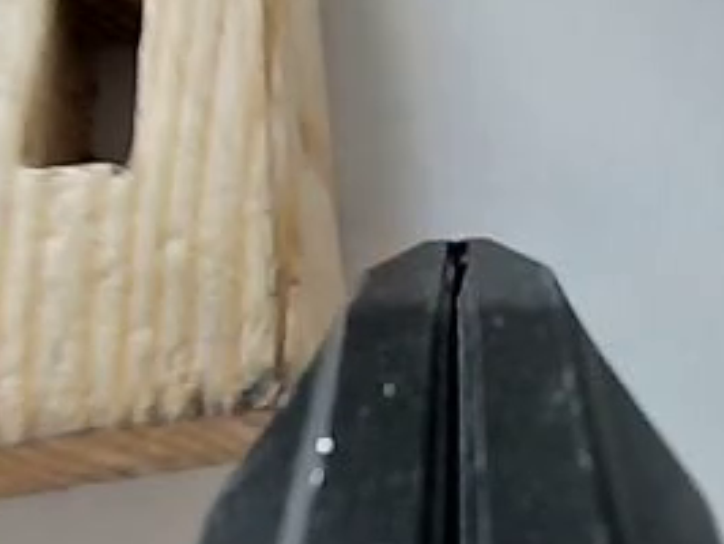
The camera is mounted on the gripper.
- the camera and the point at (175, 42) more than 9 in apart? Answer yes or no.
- no
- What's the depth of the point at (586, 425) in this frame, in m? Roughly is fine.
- 0.06 m
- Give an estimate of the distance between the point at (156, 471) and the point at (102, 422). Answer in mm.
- 11 mm
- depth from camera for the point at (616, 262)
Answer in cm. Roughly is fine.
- 11 cm
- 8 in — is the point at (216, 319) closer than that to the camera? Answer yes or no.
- yes
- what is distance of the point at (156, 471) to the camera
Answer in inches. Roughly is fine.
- 4 in
